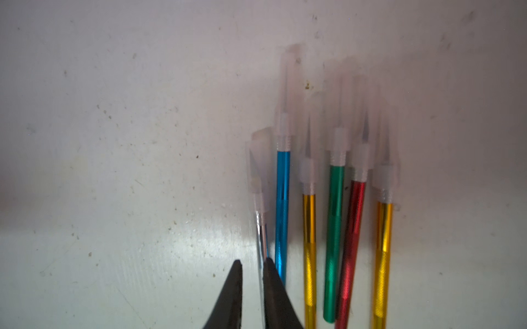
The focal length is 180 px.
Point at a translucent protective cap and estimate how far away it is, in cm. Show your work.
Pixel: (258, 153)
Edge pixels: (258, 130), (258, 211)
Size in pixels = 211 - 130 = 81 px
Physical size: about 5.0 cm
Distance from the camera = focal length * physical size / size in pixels = 180 * 5.0 / 81 = 11.1 cm
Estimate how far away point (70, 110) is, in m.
0.135
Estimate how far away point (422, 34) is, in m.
0.098
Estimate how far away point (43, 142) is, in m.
0.142
